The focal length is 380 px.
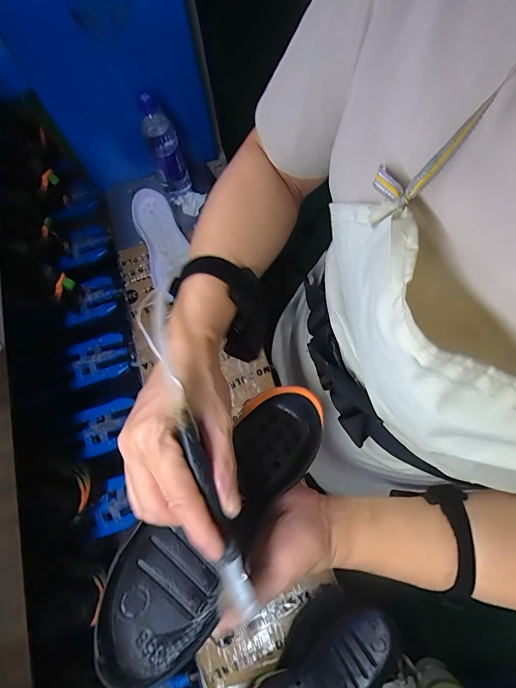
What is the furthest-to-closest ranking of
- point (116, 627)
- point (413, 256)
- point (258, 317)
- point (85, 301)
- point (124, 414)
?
point (85, 301) > point (124, 414) > point (258, 317) > point (116, 627) > point (413, 256)

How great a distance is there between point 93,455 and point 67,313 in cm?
31.1

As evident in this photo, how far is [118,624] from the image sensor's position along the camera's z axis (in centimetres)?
27.4

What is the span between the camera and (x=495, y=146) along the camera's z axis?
0.18 m

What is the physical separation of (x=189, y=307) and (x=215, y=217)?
0.10 metres

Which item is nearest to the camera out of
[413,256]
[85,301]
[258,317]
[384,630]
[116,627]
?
[413,256]

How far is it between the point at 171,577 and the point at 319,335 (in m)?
0.24

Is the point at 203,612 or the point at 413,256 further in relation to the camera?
the point at 203,612

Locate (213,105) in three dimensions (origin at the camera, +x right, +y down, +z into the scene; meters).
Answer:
(-0.098, -0.518, 0.831)

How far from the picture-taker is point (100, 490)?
0.71m

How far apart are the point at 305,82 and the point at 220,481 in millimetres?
295

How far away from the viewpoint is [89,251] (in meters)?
0.94

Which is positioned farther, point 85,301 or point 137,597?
point 85,301

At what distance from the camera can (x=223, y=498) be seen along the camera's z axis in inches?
9.95

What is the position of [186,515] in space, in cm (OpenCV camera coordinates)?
(-4.4, 10.7, 23.8)

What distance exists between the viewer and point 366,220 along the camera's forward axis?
250 millimetres

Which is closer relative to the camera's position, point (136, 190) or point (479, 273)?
point (479, 273)

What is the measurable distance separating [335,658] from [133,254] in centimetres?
81.4

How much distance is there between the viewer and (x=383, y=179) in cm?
22.2

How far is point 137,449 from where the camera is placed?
23.8 cm

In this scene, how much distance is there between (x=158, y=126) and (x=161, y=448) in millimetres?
699

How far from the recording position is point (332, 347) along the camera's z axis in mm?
352

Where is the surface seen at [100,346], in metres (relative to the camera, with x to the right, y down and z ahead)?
(-0.335, 0.006, 0.816)
